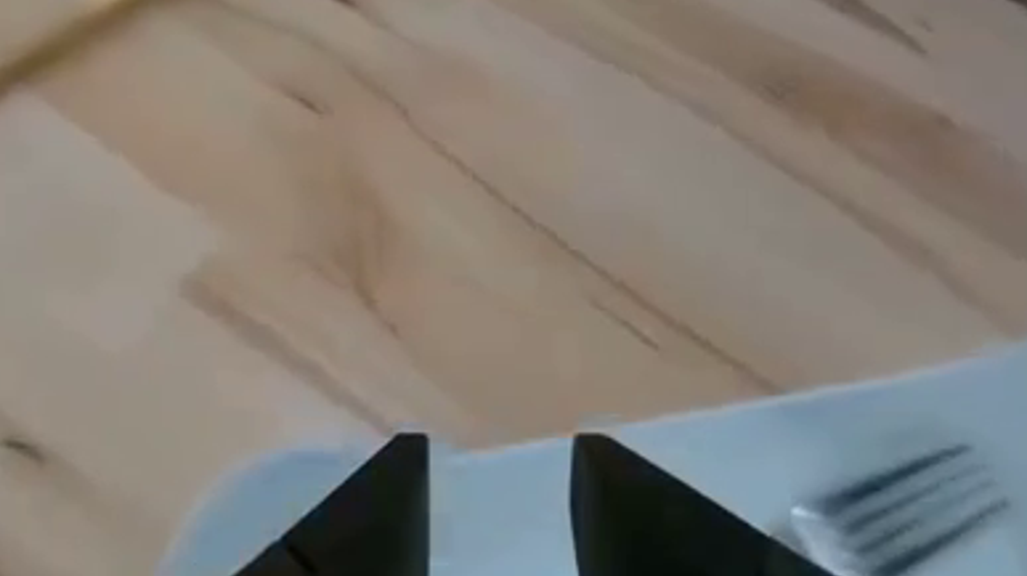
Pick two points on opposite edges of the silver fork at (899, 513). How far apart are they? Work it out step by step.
Real size ≈ 2.3 cm
Endpoints: (876, 472), (924, 557)
Size in the image = √((924 - 876)² + (557 - 472)²) = 98 px
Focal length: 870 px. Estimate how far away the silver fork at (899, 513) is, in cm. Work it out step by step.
Distance from the camera = focal length × real size / size in the image = 870 × 2.3 / 98 = 20.4 cm
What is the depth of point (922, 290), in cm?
23.7
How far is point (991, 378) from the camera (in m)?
0.228
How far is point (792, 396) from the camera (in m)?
0.223
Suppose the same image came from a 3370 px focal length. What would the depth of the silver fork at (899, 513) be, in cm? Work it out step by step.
Distance from the camera = focal length × real size / size in the image = 3370 × 2.3 / 98 = 79.1 cm
